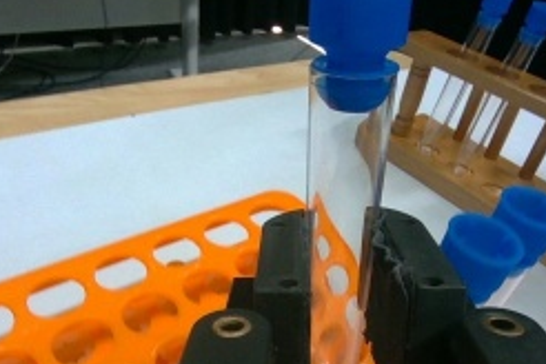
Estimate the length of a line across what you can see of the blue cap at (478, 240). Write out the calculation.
Physical size ≈ 1.7 cm
Endpoints: (463, 214), (502, 281)
Size in pixels = √((502 - 463)² + (281 - 214)²) = 78 px
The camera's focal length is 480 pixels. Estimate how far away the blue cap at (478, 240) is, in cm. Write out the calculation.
Depth = focal length × physical size / size in pixels = 480 × 1.7 / 78 = 10.5 cm
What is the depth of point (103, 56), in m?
1.955
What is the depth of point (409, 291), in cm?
7.6
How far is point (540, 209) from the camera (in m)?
0.116
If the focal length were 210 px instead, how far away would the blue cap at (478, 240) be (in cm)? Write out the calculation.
Depth = focal length × physical size / size in pixels = 210 × 1.7 / 78 = 4.6 cm
